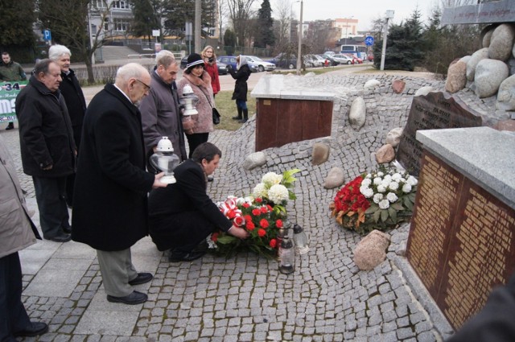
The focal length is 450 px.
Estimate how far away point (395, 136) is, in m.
5.941
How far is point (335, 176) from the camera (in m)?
5.891
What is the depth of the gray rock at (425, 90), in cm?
671.5
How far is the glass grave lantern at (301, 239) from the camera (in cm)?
452.3
